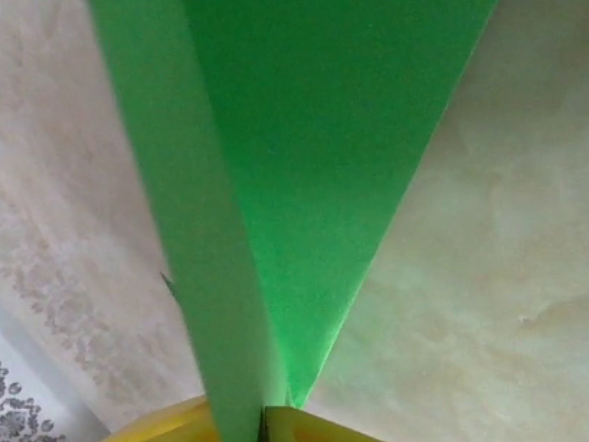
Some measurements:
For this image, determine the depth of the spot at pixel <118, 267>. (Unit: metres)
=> 0.277
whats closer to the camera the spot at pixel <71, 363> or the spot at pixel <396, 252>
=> spot at pixel <396, 252>
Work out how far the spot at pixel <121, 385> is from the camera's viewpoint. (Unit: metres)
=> 0.445
